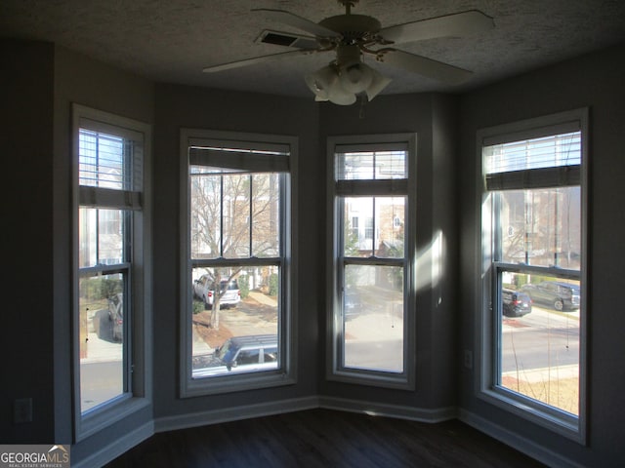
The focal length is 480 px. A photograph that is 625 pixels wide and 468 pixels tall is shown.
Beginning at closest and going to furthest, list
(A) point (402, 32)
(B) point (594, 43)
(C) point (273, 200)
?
(A) point (402, 32) < (B) point (594, 43) < (C) point (273, 200)

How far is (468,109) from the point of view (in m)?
3.75

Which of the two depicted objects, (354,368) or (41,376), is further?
(354,368)

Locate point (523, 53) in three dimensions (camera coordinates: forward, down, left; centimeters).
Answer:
(284, -108, -125)

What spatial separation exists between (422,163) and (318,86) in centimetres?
209

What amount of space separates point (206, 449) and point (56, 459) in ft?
3.04

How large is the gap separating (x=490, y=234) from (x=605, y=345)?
1.12 metres

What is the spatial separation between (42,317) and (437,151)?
2950 mm

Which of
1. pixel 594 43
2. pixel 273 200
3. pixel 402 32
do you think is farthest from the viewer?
pixel 273 200

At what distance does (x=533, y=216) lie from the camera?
10.7 feet

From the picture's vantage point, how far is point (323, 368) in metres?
4.03

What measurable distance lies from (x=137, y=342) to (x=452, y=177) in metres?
2.71

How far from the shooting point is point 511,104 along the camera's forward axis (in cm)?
337

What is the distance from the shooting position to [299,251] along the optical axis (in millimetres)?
3939

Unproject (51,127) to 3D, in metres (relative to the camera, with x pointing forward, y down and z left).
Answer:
(2.72, -0.61, 1.48)

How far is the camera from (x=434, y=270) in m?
3.78

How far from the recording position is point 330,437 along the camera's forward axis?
3.46 metres

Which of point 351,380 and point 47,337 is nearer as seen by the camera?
point 47,337

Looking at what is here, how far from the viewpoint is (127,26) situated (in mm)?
2465

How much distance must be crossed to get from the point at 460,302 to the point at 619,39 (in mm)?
2090

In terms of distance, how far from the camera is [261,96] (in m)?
3.81

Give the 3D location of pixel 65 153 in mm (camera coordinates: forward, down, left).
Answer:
(2807, -473, 1447)
